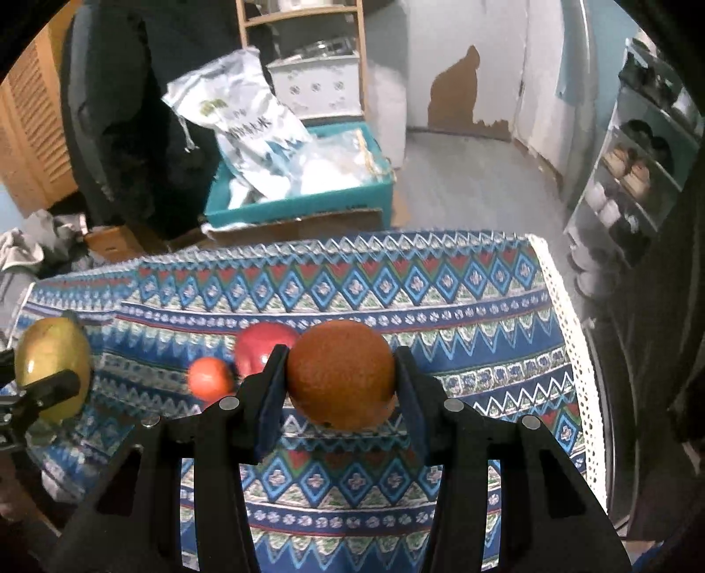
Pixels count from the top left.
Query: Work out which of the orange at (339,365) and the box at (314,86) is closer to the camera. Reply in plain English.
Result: Of the orange at (339,365) and the box at (314,86), the lower depth value goes to the orange.
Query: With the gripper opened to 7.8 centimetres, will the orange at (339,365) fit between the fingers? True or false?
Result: true
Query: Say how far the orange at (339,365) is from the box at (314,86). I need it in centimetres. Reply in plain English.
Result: The orange at (339,365) and the box at (314,86) sit about 66.8 centimetres from each other.
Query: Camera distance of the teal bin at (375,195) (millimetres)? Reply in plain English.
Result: Looking through the camera, the teal bin at (375,195) is about 460 millimetres away.
